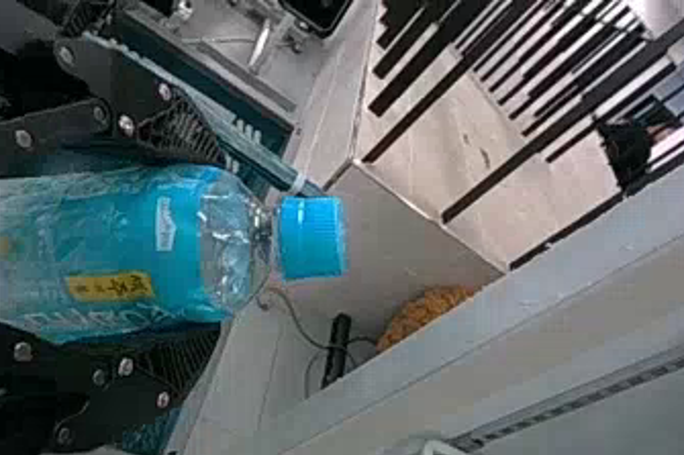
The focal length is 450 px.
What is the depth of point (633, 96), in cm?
444.7
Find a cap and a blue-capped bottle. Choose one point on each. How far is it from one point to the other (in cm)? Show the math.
Cap: pixel (313, 249), depth ≈ 17.3 cm
Blue-capped bottle: pixel (141, 249), depth ≈ 14.7 cm
Gap in the image plane ≈ 5.4 cm
Depth gap = 17.3 - 14.7 = 2.6 cm
Total distance = √(gap in the image plane² + depth gap²) = √(5.4² + 2.6²) = 6.0 cm
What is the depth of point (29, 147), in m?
0.102
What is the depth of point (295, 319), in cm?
140.0
